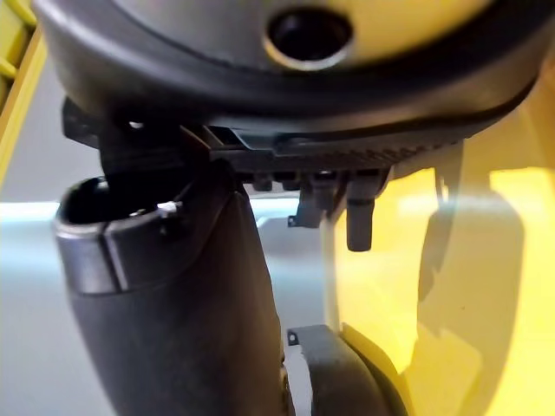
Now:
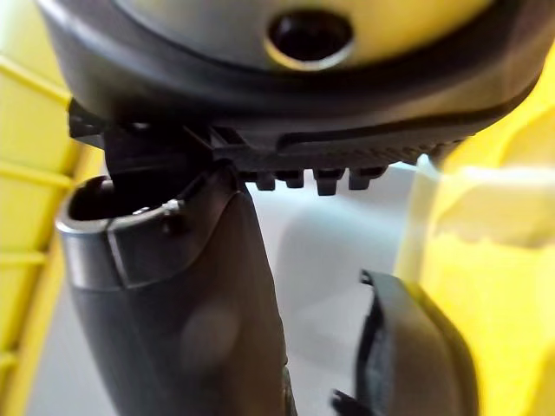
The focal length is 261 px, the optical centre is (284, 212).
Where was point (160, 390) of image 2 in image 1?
on the gripper
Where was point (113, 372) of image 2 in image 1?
on the gripper
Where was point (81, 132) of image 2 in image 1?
on the gripper
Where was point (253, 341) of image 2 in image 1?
on the gripper
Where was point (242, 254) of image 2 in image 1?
on the gripper
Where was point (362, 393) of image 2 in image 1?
out of view
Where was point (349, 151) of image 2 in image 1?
on the gripper
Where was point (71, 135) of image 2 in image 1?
on the gripper
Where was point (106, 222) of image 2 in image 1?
on the gripper
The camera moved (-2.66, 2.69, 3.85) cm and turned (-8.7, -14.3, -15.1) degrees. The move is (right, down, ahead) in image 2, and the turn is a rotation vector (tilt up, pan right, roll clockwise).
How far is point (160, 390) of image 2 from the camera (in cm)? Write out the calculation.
Match in image 1: it moves with the camera, so can't triangulate
Depth by eye ≈ 6.6 cm
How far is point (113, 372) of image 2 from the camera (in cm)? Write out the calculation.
Match in image 1: it moves with the camera, so can't triangulate
Depth by eye ≈ 6.2 cm
